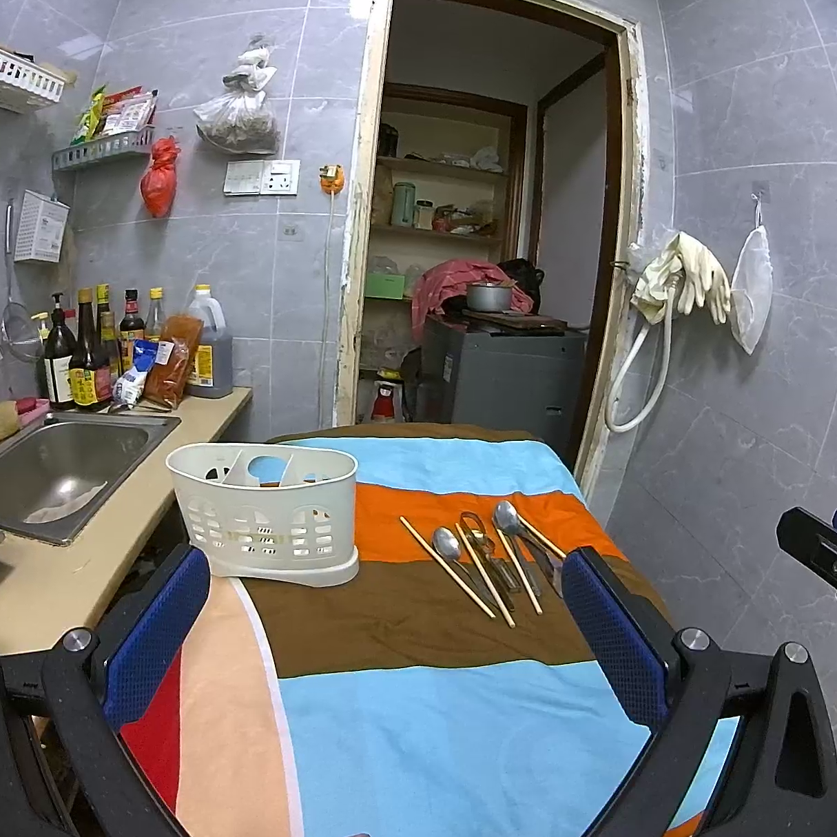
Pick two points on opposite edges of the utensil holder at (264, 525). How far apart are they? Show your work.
True size ≈ 13.6 cm
Edges: (262, 444), (262, 578)
Apparent size = 578 − 444 = 134 px
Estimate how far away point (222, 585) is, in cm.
39.2
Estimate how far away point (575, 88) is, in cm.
125.9
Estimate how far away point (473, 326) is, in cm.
144.7
